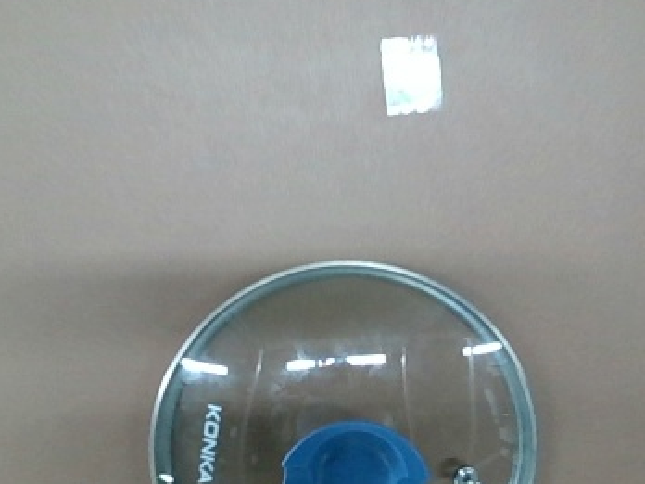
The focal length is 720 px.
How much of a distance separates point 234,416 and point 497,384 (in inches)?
4.66

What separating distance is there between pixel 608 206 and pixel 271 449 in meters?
0.185

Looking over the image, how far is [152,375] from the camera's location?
1.044 feet

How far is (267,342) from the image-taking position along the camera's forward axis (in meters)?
0.317

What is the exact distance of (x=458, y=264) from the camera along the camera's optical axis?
31.7cm

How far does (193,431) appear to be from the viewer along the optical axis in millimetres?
319

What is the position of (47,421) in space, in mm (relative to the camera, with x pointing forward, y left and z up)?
(319, 123, -80)

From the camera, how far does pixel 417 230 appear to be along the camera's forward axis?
12.40 inches

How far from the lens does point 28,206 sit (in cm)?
31.0

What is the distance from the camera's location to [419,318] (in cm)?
31.7

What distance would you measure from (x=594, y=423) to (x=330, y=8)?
0.718 feet

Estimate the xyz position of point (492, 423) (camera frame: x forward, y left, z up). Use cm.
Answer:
(32.2, -7.6, -8.2)

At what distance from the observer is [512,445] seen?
323mm

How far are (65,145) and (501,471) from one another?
0.241 meters

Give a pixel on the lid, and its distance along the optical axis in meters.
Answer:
(264, 388), 0.319 meters
